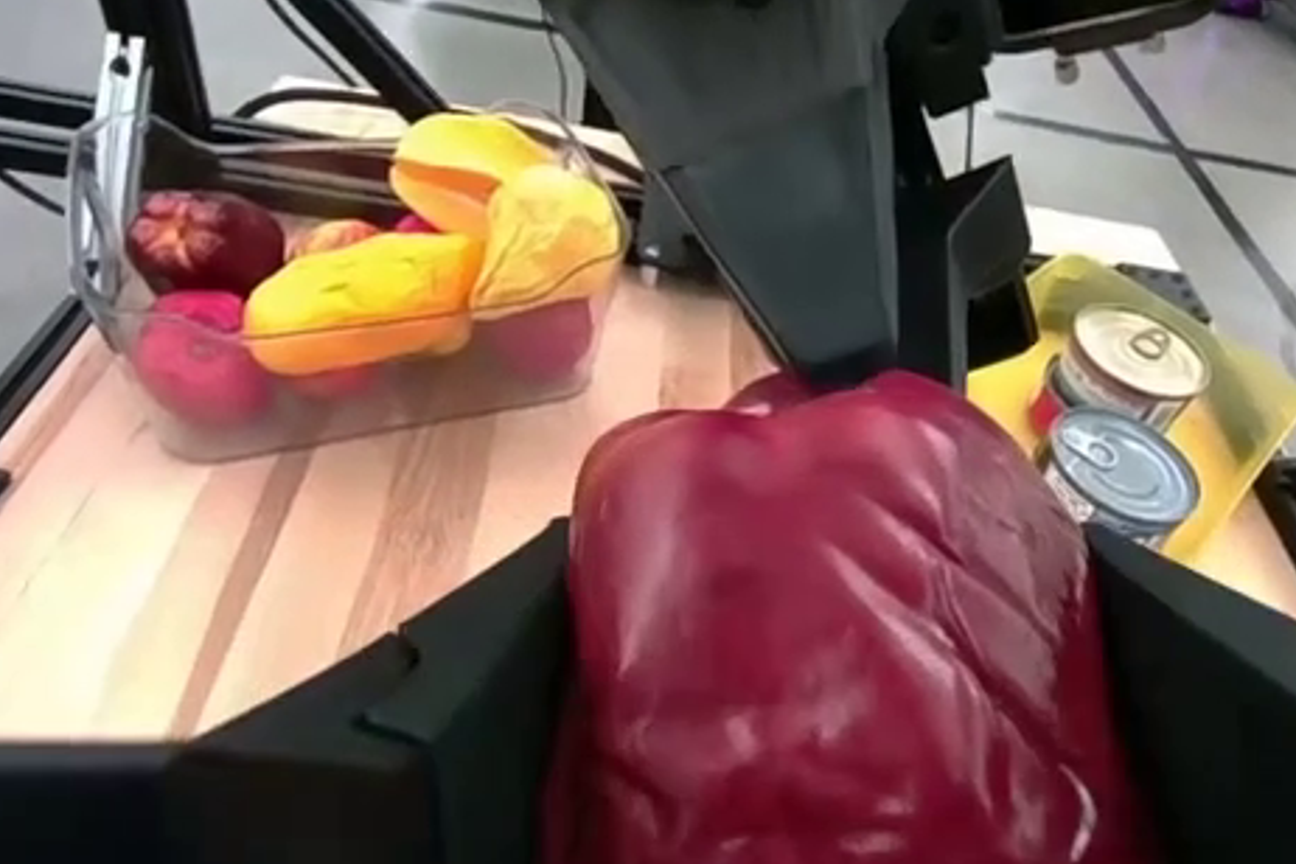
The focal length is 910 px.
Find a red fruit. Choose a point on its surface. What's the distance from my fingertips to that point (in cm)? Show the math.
Where the fingertips would meet: pixel (834, 561), depth ≈ 10.9 cm
Red fruit: pixel (203, 377), depth ≈ 42.8 cm
Forward = object depth - fingertip depth = 42.8 - 10.9 = 31.9 cm
Right of the fingertips ≈ -26.7 cm
Down from the fingertips ≈ -3.2 cm
Distance = √(forward² + right² + down²) = √(31.9² + (-26.7)² + (-3.2)²) = 41.7 cm
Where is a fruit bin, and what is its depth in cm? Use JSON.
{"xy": [340, 290], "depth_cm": 43.4}
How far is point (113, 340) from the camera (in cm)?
40.9
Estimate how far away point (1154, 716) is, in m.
0.08
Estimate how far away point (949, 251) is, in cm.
15.6
